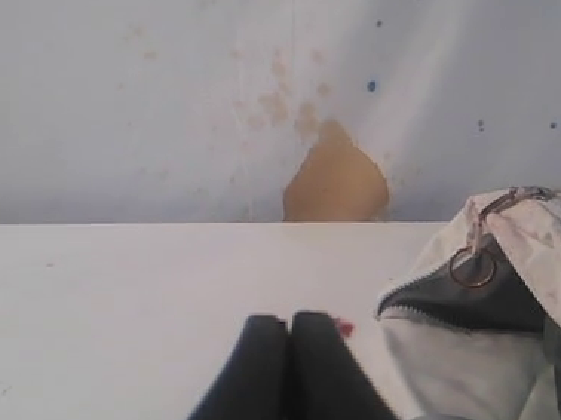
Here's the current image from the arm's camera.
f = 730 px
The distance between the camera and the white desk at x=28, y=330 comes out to 59.4 cm.
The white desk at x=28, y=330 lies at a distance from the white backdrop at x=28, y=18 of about 33.7 cm.
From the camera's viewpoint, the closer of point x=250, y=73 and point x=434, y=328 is point x=434, y=328.
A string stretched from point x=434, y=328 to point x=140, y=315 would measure 23.9 cm.
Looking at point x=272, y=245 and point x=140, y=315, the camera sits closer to point x=140, y=315.
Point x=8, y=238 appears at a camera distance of 76.8 cm.
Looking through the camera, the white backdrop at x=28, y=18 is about 74.8 cm away.
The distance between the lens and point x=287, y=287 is 64.9 cm.
